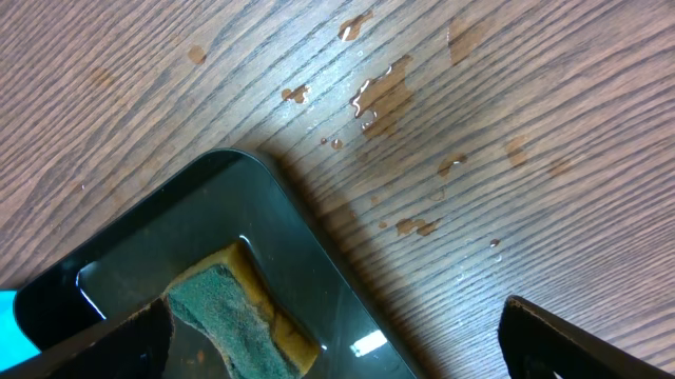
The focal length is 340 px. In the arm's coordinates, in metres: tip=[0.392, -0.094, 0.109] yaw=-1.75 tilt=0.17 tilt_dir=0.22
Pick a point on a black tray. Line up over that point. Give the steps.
Black tray: pixel (226, 203)
Where the gripper would land: (348, 195)
Gap right in the image ≈ -0.075 m
Gap up in the image ≈ -0.007 m
Image right, in the arm's axes = (cos(yaw), sin(yaw)) = (cos(-1.75), sin(-1.75)) = (-0.178, -0.984)
Image up, in the arm's axes = (-sin(yaw), cos(yaw)) = (0.984, -0.178)
Move = gap right × image right + gap up × image up = -0.075 × (-0.178, -0.984) + (-0.007) × (0.984, -0.178) = (0.006, 0.075) m
Target = tip + move = (0.392, -0.094) + (0.006, 0.075) = (0.398, -0.019) m
Length of the move = √(0.006² + 0.075²) = 0.075 m
Lined up before the move (within 0.02 m)? 0.075 ≥ 0.02, so no
